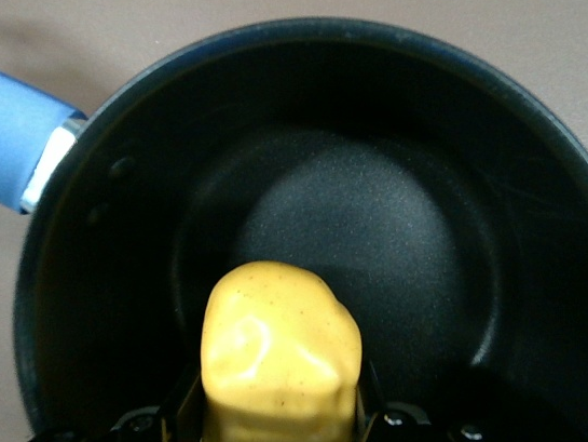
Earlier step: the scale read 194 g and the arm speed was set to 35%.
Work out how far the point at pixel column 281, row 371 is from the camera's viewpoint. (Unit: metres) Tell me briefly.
0.128 meters from the camera.
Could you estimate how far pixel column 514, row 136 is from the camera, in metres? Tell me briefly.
That's 0.109 meters.
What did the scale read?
The scale read 194 g.
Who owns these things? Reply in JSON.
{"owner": null, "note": "can't tell from the photo"}
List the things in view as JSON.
["black pot with a blue handle", "lumpy yellow object", "brownish-grey surface", "dark gripper parts"]
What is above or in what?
A lumpy yellow object is in or just above a black pot.
